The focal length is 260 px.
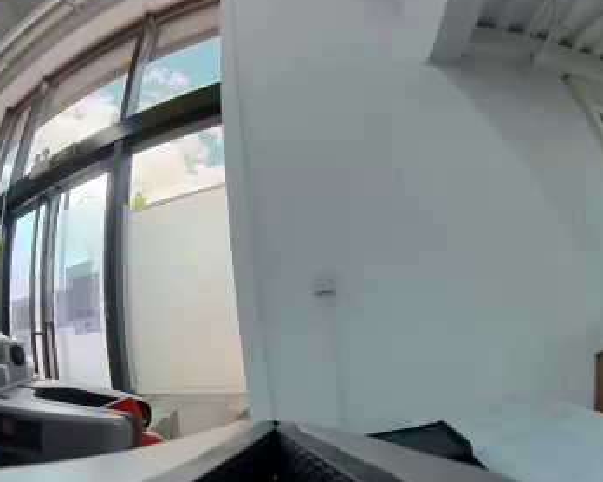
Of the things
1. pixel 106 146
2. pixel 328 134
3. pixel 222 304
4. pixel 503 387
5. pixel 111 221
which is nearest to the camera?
pixel 503 387

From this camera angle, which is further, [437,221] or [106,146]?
[106,146]

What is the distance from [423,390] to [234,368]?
962mm

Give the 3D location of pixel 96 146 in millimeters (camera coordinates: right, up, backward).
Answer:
(-1598, 835, -1756)

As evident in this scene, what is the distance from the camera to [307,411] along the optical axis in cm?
89.7

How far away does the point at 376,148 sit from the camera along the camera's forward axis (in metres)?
1.21

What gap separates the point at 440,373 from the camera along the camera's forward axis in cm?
90.2

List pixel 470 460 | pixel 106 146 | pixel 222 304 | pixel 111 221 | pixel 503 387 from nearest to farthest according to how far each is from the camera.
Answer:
1. pixel 470 460
2. pixel 503 387
3. pixel 222 304
4. pixel 111 221
5. pixel 106 146

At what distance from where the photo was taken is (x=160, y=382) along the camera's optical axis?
50.77 inches

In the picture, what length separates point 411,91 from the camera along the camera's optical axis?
4.271ft

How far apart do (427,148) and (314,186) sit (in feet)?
1.86

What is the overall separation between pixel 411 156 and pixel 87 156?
90.69 inches

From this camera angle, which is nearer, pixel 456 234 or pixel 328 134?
pixel 456 234

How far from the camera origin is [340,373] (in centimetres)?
93.8

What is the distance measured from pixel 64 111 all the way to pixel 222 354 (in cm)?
307.4

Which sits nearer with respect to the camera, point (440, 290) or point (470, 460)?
point (470, 460)

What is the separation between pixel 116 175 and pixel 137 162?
19.1 cm

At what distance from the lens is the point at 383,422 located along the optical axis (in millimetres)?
862

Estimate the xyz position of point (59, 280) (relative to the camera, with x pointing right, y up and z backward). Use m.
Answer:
(-1.853, -0.207, -1.538)

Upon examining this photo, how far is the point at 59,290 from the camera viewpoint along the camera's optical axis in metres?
1.51

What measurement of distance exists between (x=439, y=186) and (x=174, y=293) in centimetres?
152.2

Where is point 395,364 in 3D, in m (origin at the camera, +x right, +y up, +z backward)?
(0.385, -0.476, -0.931)

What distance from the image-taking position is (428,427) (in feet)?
1.51
